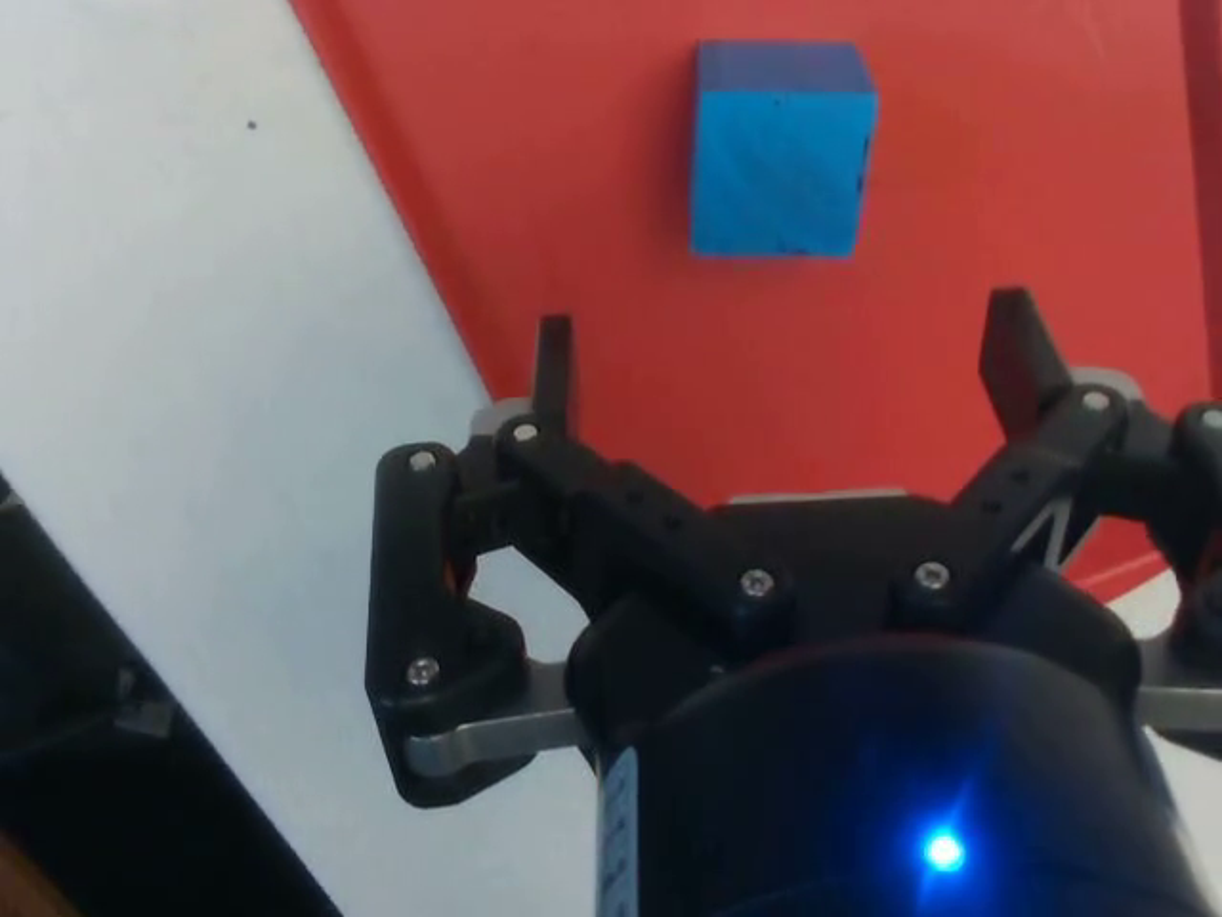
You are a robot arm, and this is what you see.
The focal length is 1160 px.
How wide does the blue cube near (783,146) measure? -> 1.9 inches
In this picture, how far from the camera is the red tray near (1070,213)? -> 15.4 inches
From where this photo was taken, how far away is the blue cube near (783,146)? -> 12.8 inches
